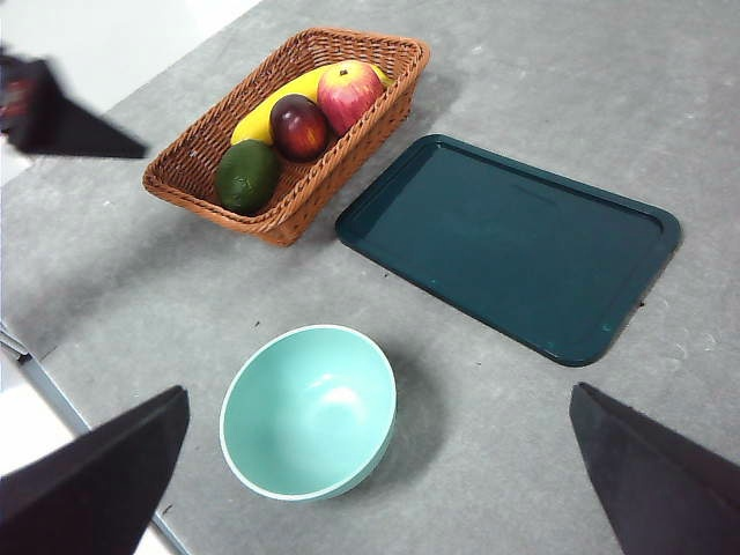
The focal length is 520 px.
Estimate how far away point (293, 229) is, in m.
0.495
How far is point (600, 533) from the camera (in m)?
0.309
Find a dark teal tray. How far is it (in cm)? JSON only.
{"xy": [548, 257], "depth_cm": 42.9}
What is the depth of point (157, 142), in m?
0.677
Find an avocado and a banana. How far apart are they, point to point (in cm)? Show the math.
Avocado: at (248, 172), depth: about 49.0 cm
Banana: at (252, 126), depth: about 55.9 cm
Difference in the image plane: about 6.4 cm
Depth difference = 55.9 - 49.0 = 6.9 cm
Straight-line distance = sqrt(difference in the image plane^2 + depth difference^2) = sqrt(6.4^2 + 6.9^2) = 9.4 cm
